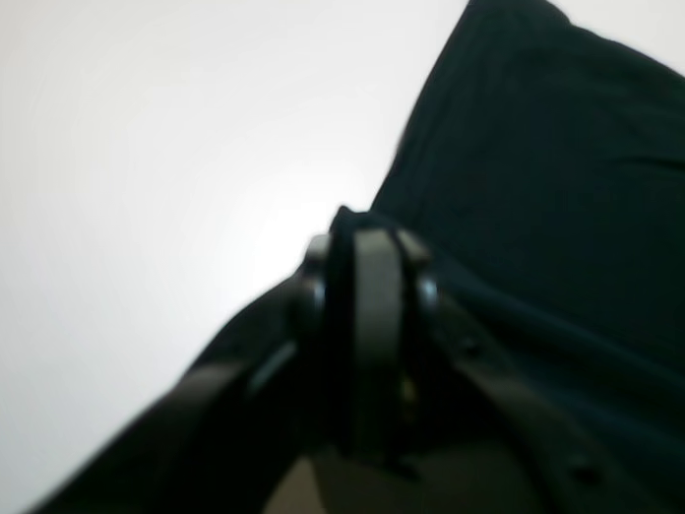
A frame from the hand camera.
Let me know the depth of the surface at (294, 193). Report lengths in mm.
Maybe 255 millimetres.

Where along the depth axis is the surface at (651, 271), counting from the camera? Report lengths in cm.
27.0 centimetres.

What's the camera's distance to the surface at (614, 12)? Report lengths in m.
About 0.367 metres from the camera.

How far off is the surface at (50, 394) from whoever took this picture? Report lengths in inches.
Its depth is about 7.8 inches.

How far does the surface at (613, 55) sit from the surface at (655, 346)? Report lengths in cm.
Roughly 18.7 centimetres in a straight line.

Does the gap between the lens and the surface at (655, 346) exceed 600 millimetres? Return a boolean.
false

